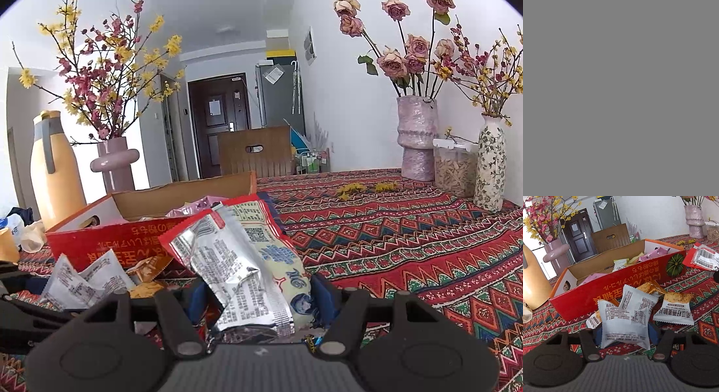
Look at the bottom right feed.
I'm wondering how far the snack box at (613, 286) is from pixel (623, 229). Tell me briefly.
Straight line: 108.9 centimeters.

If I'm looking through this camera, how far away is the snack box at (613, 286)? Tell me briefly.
21.7 centimeters, roughly.

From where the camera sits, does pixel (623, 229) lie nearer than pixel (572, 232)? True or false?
True.

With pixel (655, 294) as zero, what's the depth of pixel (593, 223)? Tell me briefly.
351.9 centimeters more distance.

